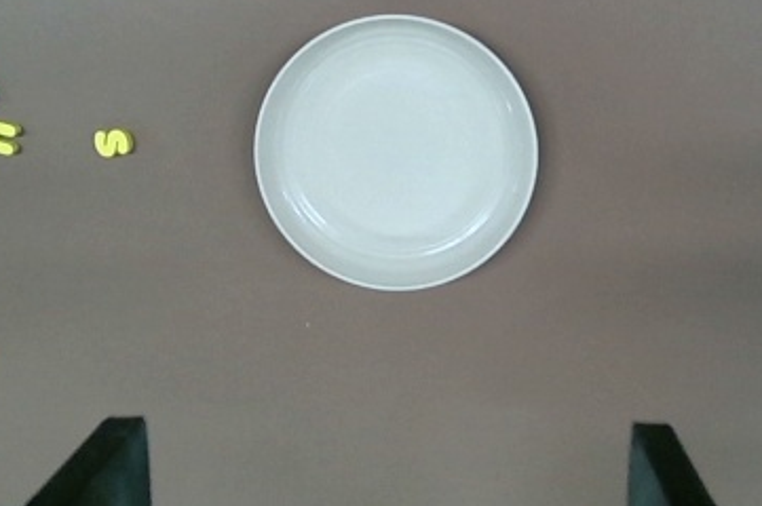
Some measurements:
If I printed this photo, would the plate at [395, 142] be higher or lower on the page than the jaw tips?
higher

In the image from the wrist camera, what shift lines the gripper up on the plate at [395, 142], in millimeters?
left by 25, up by 11

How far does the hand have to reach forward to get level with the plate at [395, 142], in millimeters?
433

